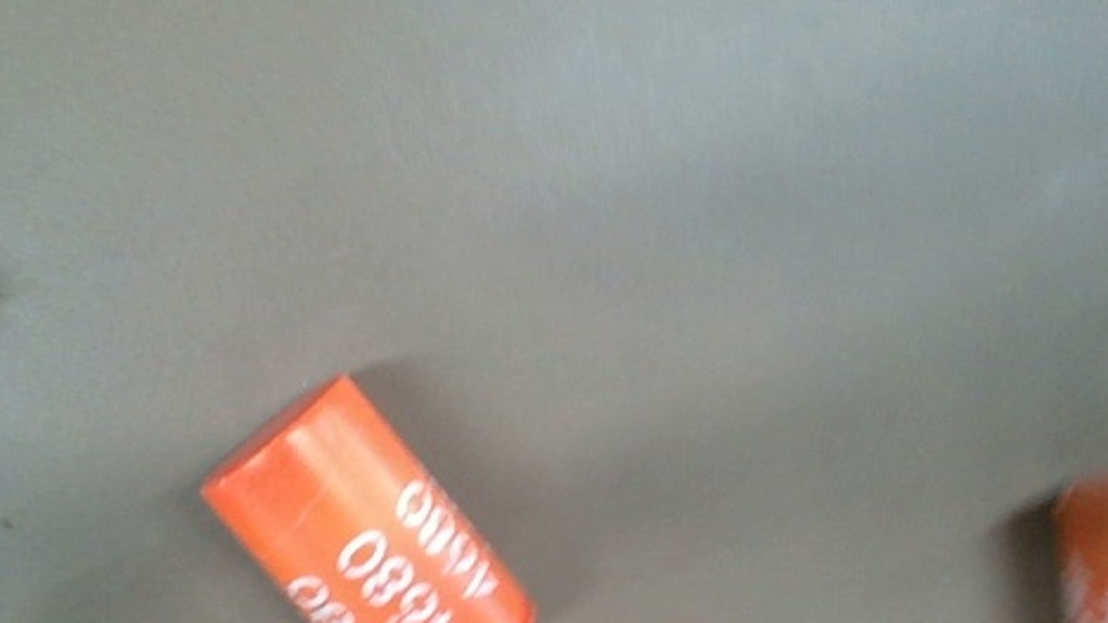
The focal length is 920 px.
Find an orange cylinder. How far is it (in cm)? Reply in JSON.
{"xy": [332, 503], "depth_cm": 21.4}
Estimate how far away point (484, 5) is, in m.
0.241
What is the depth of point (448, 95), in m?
0.243
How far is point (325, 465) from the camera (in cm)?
21.3
